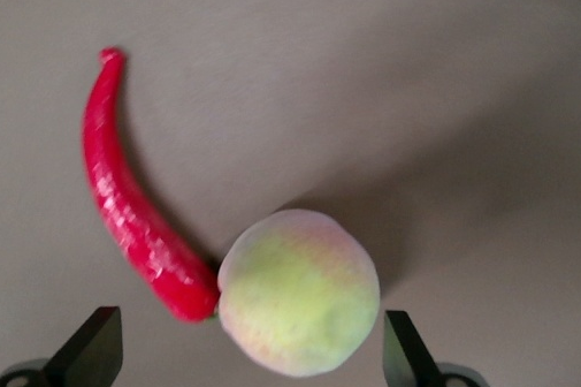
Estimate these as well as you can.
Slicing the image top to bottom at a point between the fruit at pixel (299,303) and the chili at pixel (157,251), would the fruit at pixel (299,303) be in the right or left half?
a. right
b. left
a. right
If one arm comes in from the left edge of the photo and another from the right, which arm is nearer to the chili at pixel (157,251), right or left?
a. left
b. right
a. left
